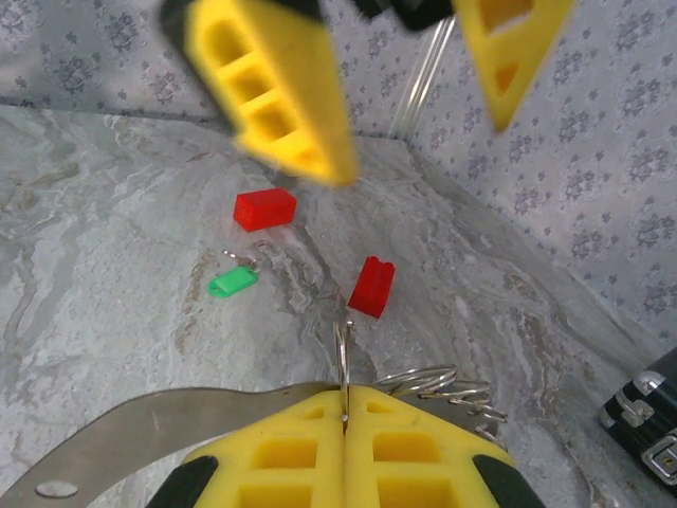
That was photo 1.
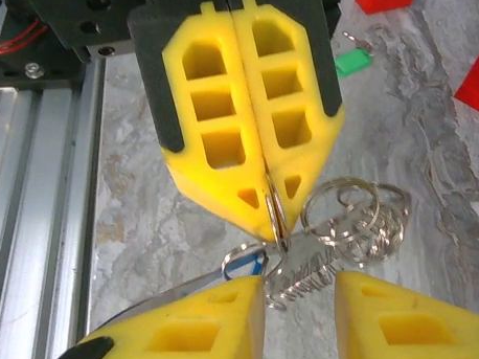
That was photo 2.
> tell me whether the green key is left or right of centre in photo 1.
Left.
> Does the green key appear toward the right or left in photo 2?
Right.
